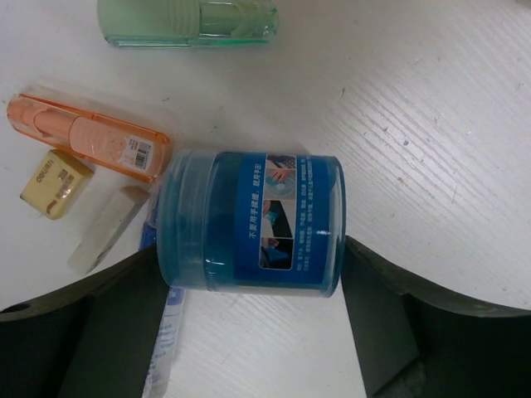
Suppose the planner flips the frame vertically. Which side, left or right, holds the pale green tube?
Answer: left
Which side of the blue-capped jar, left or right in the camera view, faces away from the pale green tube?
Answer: right
